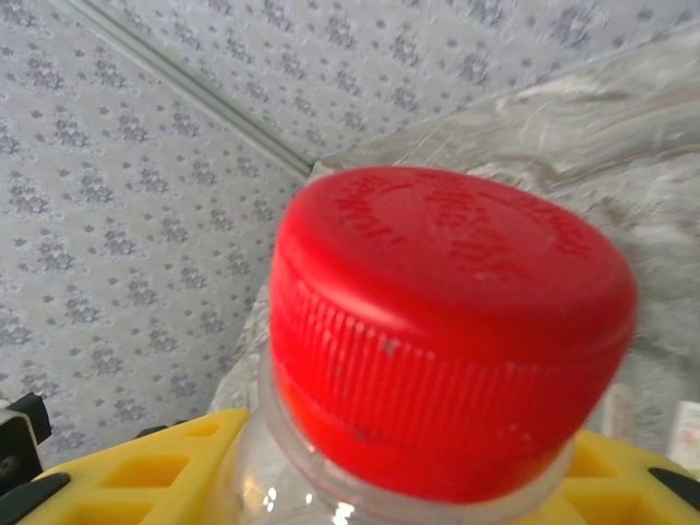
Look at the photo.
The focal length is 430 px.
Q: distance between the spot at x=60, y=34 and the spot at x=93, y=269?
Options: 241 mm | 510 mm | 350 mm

350 mm

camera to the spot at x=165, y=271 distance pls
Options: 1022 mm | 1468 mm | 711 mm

711 mm

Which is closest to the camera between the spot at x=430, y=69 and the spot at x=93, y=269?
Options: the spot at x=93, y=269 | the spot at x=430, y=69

the spot at x=430, y=69

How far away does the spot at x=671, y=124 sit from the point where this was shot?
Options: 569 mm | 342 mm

342 mm

